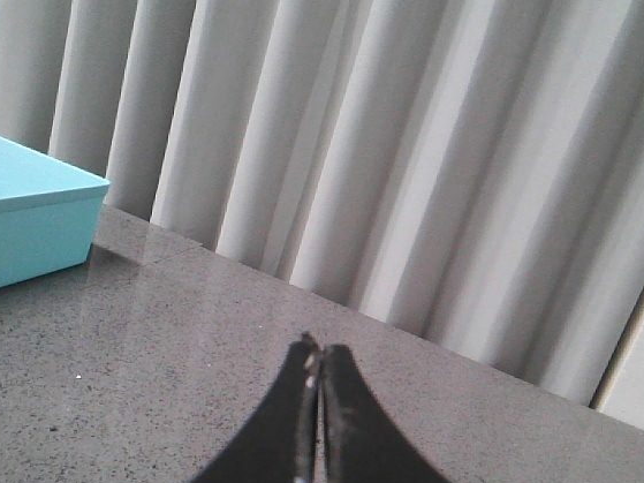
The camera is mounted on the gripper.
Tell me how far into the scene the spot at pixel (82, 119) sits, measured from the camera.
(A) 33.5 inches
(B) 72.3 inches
A
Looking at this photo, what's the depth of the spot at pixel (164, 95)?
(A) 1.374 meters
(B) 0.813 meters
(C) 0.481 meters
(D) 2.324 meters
B
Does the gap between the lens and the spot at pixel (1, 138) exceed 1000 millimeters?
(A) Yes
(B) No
B
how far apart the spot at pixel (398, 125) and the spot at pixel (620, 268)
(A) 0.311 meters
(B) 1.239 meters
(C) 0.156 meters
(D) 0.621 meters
A
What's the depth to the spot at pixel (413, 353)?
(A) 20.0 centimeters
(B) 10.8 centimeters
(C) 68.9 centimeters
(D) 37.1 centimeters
C
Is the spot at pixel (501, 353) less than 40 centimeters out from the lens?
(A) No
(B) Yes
A
